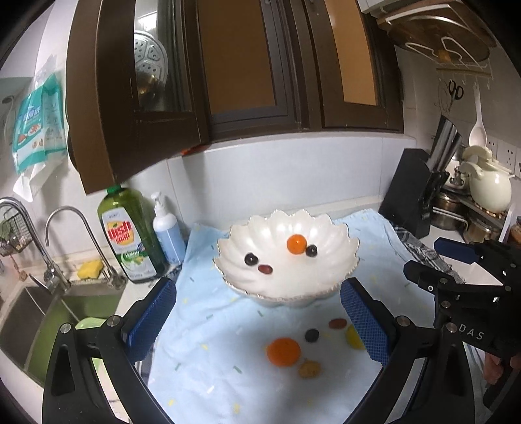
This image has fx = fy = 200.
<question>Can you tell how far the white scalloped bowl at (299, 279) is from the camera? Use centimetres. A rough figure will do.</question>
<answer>38</answer>
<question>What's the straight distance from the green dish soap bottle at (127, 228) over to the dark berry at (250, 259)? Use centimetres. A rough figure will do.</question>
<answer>27</answer>
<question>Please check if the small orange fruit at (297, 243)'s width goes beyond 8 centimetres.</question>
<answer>Nope</answer>
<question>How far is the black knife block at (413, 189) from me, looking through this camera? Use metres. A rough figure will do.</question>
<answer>0.39</answer>
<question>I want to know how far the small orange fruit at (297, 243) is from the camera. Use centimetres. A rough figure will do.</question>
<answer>43</answer>
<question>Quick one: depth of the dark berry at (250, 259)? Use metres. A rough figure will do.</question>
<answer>0.42</answer>
